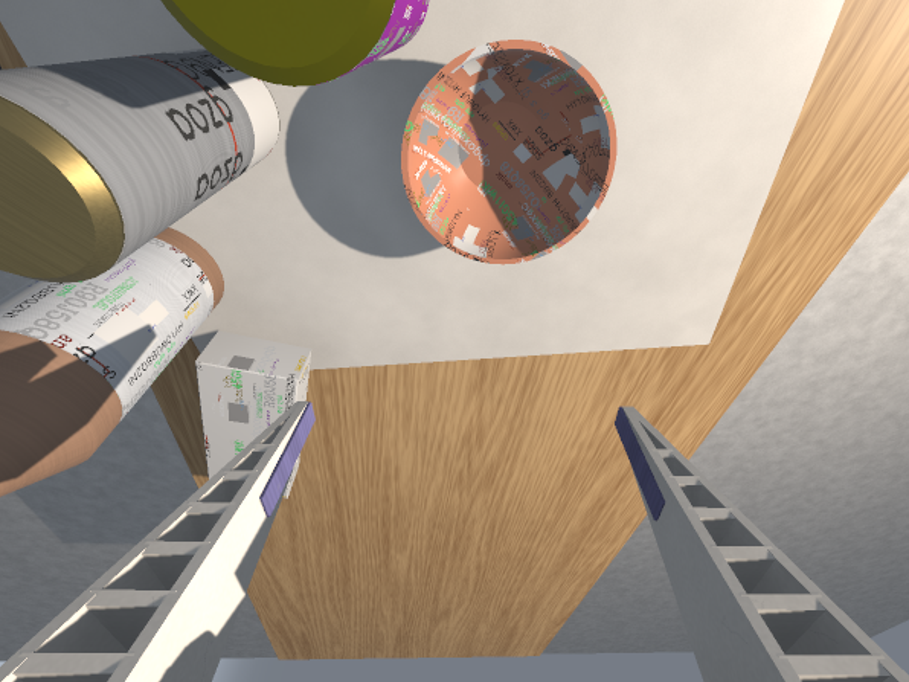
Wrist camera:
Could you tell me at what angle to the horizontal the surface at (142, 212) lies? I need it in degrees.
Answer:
90 deg
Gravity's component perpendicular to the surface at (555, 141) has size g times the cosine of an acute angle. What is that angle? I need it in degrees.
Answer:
40 deg
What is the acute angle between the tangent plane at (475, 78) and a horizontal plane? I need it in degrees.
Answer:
51 deg
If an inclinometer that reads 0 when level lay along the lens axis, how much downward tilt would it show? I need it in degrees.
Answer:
50 deg
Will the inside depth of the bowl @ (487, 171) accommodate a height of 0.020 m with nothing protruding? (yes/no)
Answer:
yes
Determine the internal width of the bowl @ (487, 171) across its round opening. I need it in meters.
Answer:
0.098 m
